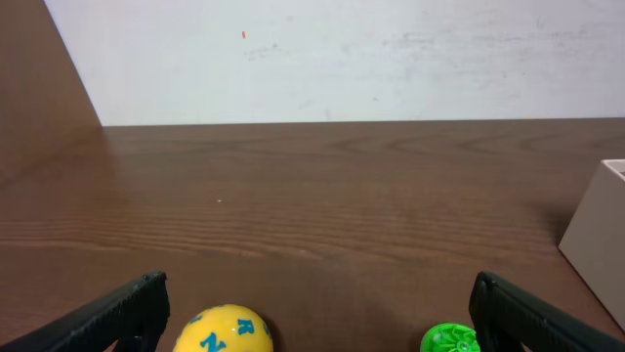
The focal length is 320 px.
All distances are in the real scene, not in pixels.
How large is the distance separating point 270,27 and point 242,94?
0.13 metres

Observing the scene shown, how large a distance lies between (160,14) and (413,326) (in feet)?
1.94

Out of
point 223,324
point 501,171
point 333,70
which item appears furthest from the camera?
point 333,70

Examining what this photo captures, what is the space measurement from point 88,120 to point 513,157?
781mm

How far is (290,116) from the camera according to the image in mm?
606

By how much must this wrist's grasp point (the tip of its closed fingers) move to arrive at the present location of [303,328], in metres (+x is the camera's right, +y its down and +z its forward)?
(-0.008, 0.092, 0.167)

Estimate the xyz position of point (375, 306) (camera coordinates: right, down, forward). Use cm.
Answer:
(5.3, 11.3, 27.6)

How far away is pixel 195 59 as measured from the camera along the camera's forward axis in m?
0.56

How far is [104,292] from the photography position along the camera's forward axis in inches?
12.00

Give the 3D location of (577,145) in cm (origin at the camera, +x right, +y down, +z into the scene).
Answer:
(40.4, -4.8, 48.1)

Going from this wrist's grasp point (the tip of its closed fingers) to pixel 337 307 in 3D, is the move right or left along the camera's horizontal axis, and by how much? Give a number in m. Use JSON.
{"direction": "right", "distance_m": 0.021}

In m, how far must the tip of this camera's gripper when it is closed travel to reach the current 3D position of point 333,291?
0.21

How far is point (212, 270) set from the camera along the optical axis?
12.64 inches

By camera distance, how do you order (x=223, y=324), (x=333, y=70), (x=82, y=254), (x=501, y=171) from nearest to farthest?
1. (x=223, y=324)
2. (x=82, y=254)
3. (x=501, y=171)
4. (x=333, y=70)

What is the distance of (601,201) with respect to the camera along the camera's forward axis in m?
0.26

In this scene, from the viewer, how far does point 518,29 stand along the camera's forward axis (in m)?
0.49

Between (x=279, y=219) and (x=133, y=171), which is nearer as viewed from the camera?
(x=279, y=219)

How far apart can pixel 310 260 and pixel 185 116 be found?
45.1 centimetres

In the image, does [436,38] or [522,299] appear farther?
[436,38]

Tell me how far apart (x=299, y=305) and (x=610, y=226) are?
0.26 metres

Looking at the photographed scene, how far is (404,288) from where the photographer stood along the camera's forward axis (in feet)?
0.94

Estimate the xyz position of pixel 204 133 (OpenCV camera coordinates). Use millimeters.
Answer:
(-212, -83, 610)

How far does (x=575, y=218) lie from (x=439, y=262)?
127 mm

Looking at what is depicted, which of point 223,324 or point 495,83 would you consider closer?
point 223,324

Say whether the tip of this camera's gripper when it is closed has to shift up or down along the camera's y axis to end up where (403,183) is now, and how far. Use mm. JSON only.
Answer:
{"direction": "up", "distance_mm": 25}

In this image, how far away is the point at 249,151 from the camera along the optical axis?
0.53 m

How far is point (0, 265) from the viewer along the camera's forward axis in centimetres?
34.6
